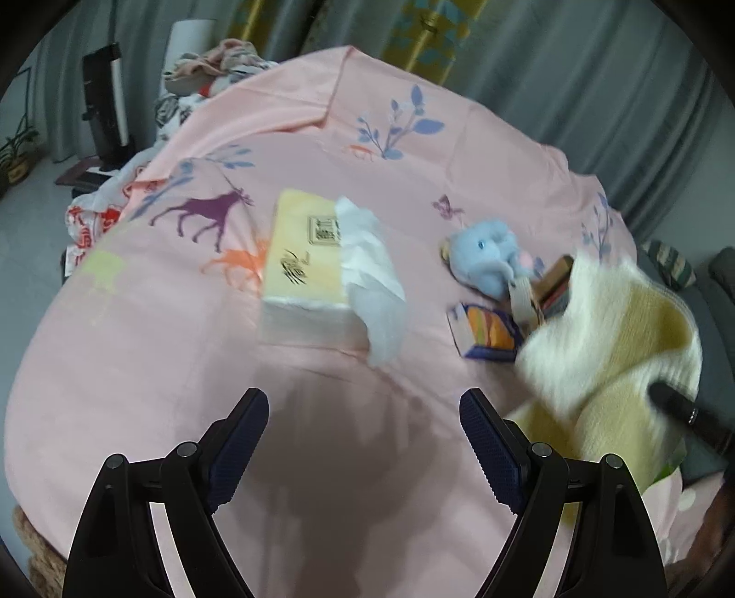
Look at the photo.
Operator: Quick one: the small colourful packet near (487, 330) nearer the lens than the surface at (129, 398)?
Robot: No
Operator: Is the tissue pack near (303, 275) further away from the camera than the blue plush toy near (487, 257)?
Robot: No
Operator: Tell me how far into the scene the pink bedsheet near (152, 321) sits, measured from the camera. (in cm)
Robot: It's 15.4 cm away.
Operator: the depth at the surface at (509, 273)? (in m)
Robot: The surface at (509, 273) sits about 0.272 m away.
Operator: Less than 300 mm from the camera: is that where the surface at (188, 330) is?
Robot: Yes
